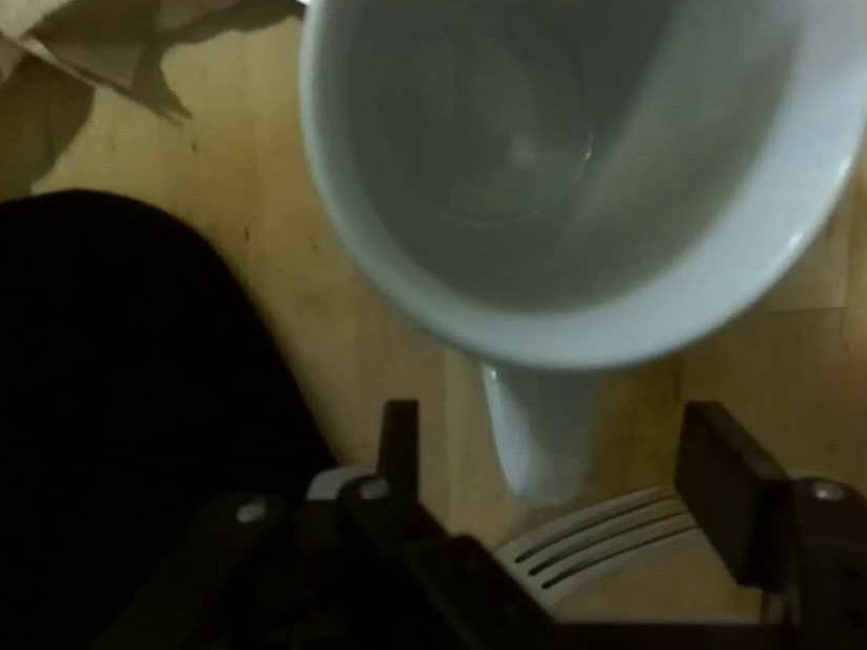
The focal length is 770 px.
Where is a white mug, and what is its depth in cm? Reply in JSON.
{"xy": [582, 142], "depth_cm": 19.5}
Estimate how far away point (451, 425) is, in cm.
22.0
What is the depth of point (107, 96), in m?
0.189
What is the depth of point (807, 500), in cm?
12.0
